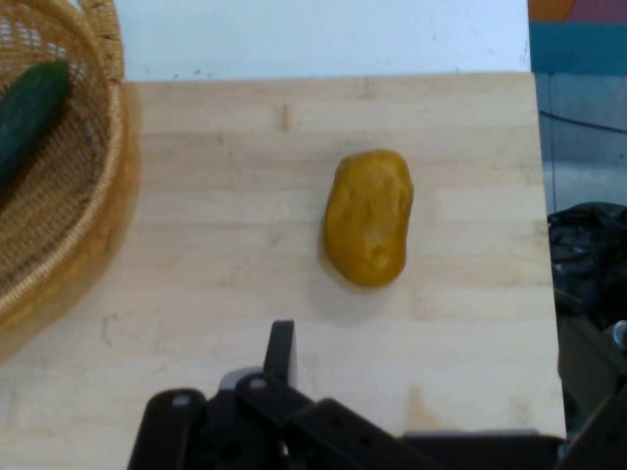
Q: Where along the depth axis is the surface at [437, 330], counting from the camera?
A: Approximately 40.9 centimetres
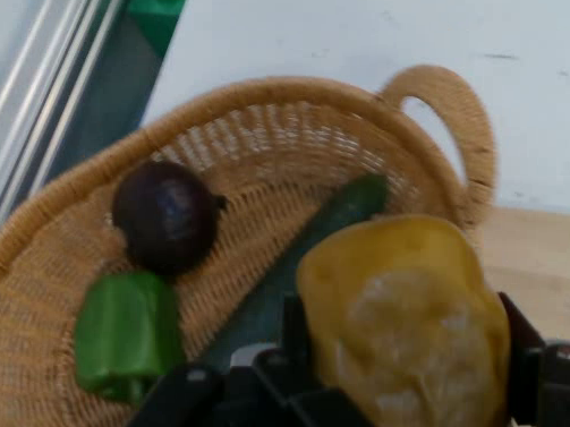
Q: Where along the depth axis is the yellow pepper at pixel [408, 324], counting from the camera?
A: Approximately 15.0 centimetres
